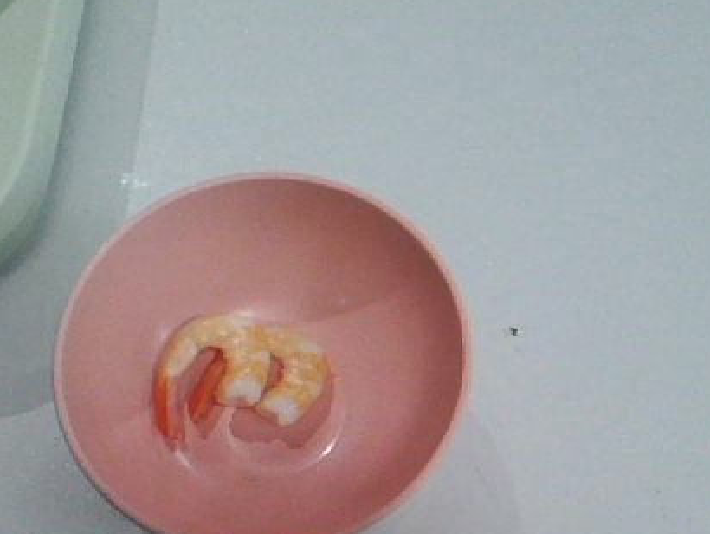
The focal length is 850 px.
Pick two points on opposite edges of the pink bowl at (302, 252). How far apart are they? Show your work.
Actual size ≈ 13.2 cm
Edges: (89, 266), (432, 462)
Size in pixels = √((432 − 89)² + (462 − 266)²) = 395 px
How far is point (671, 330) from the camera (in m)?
0.332
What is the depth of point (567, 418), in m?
0.321
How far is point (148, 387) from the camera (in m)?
0.318
